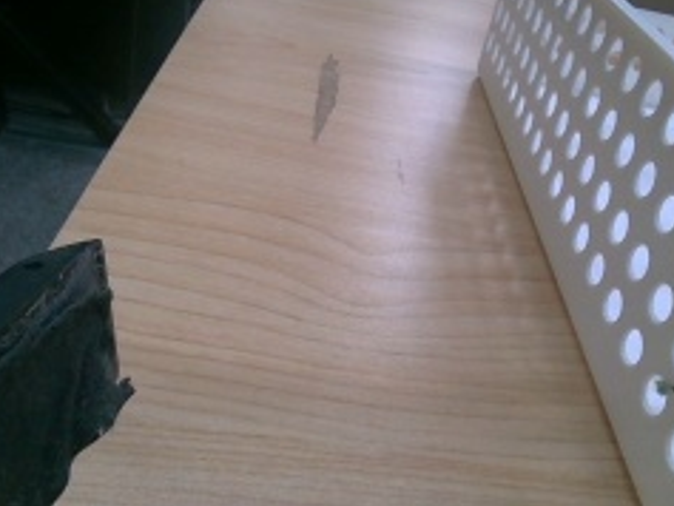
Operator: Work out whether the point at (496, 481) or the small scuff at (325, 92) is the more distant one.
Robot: The small scuff at (325, 92).
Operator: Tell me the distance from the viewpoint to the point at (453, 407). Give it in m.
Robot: 0.159 metres.
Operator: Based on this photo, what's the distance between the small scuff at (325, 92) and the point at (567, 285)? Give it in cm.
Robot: 14.7 centimetres.
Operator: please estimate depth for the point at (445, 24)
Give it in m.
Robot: 0.398 metres.
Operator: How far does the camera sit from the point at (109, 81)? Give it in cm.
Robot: 135.1 centimetres.
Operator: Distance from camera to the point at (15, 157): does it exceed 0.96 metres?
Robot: Yes.
